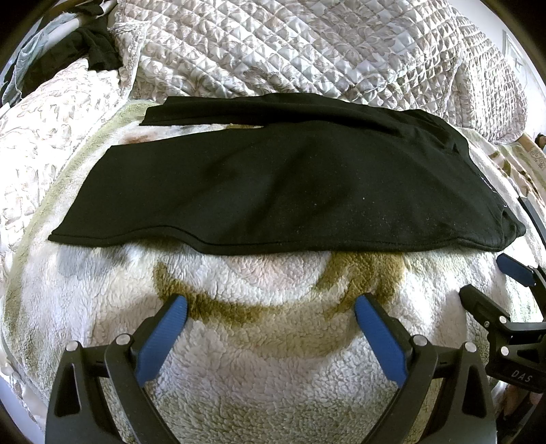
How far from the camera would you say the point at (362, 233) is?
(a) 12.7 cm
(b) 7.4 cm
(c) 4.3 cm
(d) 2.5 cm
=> (a) 12.7 cm
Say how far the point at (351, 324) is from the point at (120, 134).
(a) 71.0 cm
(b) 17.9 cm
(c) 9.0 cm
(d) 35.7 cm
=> (d) 35.7 cm
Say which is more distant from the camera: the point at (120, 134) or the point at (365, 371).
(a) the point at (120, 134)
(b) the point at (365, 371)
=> (a) the point at (120, 134)
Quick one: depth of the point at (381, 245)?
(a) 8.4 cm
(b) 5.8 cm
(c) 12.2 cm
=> (c) 12.2 cm
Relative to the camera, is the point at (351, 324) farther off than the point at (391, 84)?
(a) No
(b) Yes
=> (a) No
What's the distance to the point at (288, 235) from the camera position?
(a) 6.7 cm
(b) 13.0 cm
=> (b) 13.0 cm
